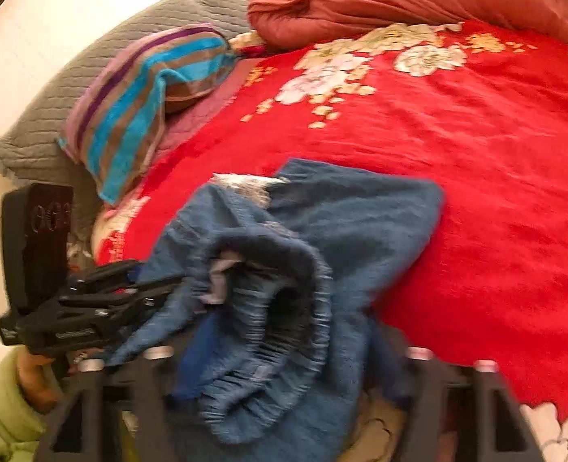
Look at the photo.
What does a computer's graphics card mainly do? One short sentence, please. It processes and renders images for display on a screen.
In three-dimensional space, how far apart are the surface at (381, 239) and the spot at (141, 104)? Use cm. 63.7cm.
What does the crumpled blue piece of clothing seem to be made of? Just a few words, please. Denim-like woven fabric
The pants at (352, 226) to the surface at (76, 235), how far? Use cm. 95.4cm.
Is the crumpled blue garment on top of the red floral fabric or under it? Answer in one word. On
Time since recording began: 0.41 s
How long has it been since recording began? It has been 0.41 s since recording began.
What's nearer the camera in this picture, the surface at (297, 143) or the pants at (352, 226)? The pants at (352, 226).
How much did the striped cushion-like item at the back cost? I can't tell its price from the photo.
